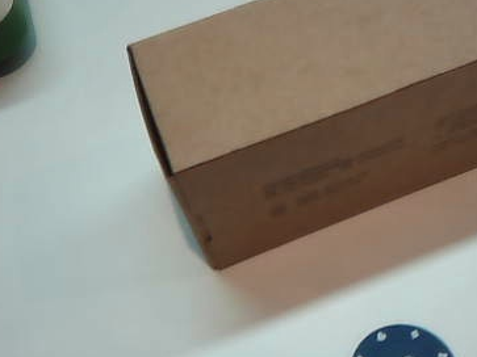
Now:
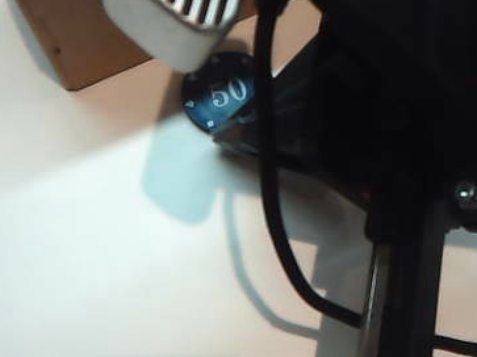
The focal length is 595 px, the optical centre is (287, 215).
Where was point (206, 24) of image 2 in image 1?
moved
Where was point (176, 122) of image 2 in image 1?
[317, 308]
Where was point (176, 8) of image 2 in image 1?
moved
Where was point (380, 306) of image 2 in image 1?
out of view
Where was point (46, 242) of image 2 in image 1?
out of view
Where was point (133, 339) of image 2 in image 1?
out of view
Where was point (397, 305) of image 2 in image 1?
out of view
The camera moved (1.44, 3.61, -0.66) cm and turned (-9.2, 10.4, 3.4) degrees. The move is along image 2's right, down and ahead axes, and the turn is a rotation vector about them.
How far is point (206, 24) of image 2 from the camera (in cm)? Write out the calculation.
Match in image 1: it moved, so can't triangulate
Depth: about 11.5 cm
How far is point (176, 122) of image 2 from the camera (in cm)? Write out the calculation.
Match in image 1: (317, 308)
Lens distortion: small
With the camera's turn undone = (317, 308) rotated by (9.2, -10.4, -3.4) degrees = (211, 213)
Parallax in y = 213 - 122 = 91 px
Pixels from centre = 213 - 215 = -2 px
Depth = (focal length * move down - pixels from centre * move ahead) / parallax = (595 * 3.61 - (-2) * (-0.66)) / 91 = (2147.95 - 1.32) / 91 = 2146.63 / 91 = 23.6 cm
